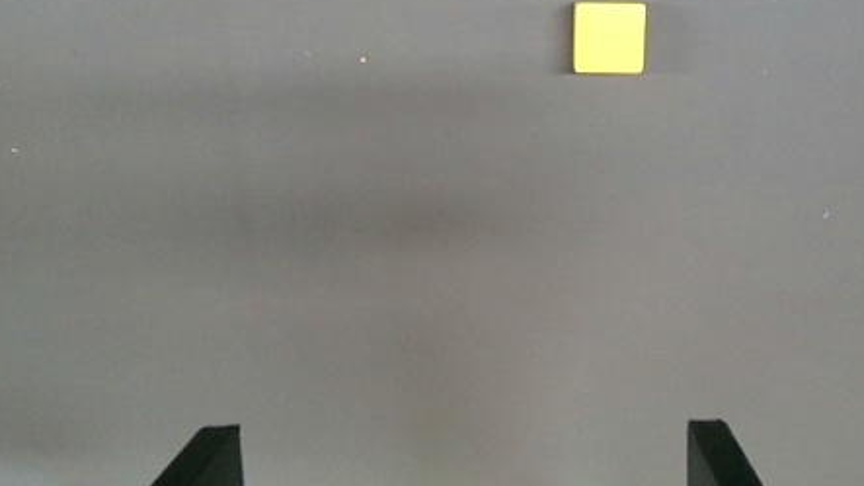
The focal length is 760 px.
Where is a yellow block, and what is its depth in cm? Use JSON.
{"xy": [609, 30], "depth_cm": 54.4}
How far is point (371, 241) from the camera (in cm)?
63.7
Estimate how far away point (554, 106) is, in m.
0.60
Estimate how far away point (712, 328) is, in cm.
63.9
